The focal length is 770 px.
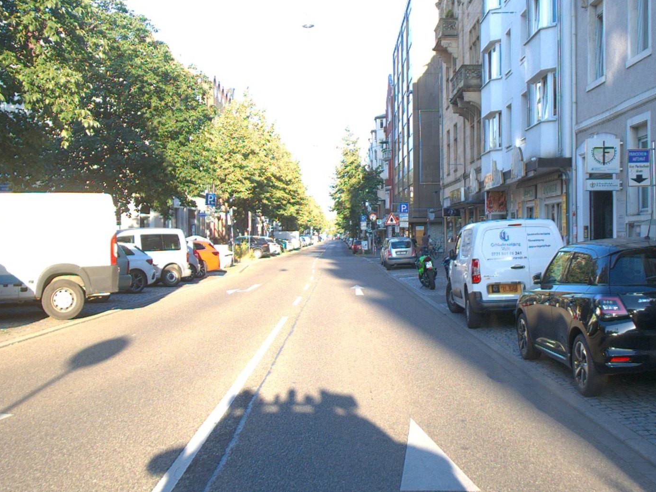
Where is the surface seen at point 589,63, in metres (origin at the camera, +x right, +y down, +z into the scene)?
(7.17, -4.77, 20.79)

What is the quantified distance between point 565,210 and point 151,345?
15.3 meters

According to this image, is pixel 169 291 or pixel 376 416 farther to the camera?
pixel 169 291

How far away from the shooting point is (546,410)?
7052 millimetres

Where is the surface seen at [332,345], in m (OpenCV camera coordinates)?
(0.07, 1.42, 11.58)

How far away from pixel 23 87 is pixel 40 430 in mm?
12694

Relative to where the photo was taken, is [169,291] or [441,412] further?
[169,291]

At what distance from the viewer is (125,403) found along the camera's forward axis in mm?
7360

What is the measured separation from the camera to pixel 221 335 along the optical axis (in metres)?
12.7

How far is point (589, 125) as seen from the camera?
20668 millimetres

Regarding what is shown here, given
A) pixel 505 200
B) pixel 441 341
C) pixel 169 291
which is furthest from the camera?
pixel 505 200

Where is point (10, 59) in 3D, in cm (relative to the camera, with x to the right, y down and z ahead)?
(-684, -383, 1683)

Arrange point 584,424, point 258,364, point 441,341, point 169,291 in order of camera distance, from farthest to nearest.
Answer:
point 169,291 → point 441,341 → point 258,364 → point 584,424

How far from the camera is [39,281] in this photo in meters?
14.2

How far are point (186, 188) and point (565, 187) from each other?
1576 centimetres

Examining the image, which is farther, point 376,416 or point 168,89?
point 168,89

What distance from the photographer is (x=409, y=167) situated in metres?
75.4

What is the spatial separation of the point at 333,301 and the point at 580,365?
12736 mm

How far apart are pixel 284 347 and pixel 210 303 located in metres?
8.22

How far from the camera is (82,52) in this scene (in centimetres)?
1839

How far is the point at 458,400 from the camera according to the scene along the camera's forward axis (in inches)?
301

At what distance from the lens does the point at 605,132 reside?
19487mm

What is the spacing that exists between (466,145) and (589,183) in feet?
75.0
